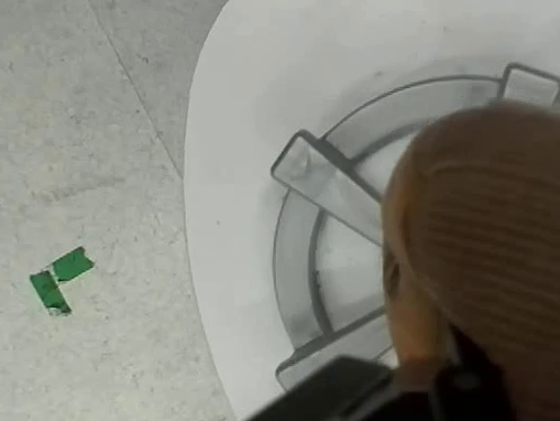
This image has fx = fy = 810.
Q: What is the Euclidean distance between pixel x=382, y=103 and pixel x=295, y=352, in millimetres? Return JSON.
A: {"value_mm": 97}
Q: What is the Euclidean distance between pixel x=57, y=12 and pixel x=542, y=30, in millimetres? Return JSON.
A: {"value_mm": 630}
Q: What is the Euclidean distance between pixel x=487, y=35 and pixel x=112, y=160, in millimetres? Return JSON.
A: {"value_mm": 596}
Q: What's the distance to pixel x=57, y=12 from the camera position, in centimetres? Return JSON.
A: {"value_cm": 80.4}
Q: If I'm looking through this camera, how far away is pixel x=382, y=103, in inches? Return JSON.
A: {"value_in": 10.5}
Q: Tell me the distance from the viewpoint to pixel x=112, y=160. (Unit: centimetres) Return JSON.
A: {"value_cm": 81.5}
